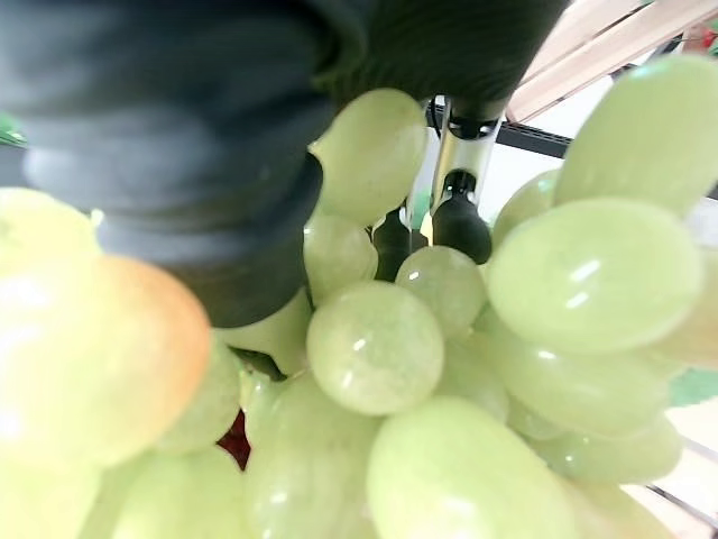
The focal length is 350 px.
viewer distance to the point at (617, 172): 5.7 cm
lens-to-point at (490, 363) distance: 7.8 cm
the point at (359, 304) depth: 6.0 cm
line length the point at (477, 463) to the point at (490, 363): 3.2 cm
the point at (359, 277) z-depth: 8.9 cm
